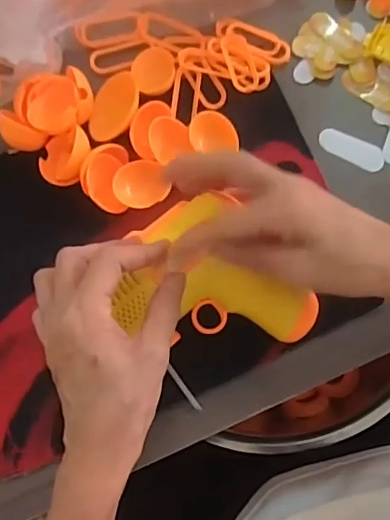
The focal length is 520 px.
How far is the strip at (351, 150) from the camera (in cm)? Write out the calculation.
Endpoints: (318, 135), (384, 164)
Physical size: about 5.6 cm
Apparent size = sqrt((384 - 318)^2 + (164 - 135)^2) = 72 px
Distance from the camera = focal length * physical size / apparent size = 520 * 5.6 / 72 = 40.4 cm
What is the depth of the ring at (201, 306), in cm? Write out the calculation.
Endpoints: (190, 316), (227, 316)
Physical size: about 2.5 cm
Apparent size = 227 - 190 = 37 px
Distance from the camera = focal length * physical size / apparent size = 520 * 2.5 / 37 = 35.1 cm
